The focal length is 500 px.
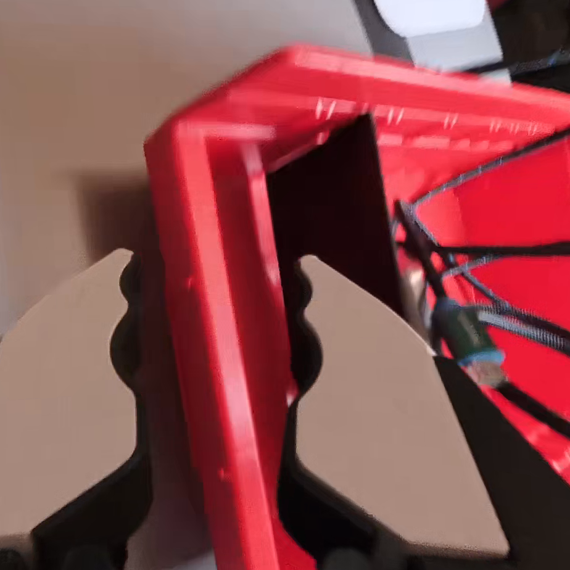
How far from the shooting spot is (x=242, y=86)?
0.168 meters

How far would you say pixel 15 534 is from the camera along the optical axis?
5.7 centimetres

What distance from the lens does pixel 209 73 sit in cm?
26.7

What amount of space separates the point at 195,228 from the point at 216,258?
0.015 m

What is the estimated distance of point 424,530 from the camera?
0.066m

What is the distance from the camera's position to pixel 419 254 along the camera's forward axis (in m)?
0.286

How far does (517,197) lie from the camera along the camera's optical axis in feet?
1.259

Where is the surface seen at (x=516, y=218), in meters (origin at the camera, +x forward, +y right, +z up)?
(0.387, 0.162, 0.047)

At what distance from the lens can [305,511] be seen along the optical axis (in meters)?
0.073

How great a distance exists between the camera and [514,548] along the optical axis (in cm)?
6.6

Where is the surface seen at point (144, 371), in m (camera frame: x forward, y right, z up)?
(0.222, -0.067, -0.040)

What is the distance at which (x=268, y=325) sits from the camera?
252 millimetres

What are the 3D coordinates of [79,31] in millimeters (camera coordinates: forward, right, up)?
(219, -97, 116)
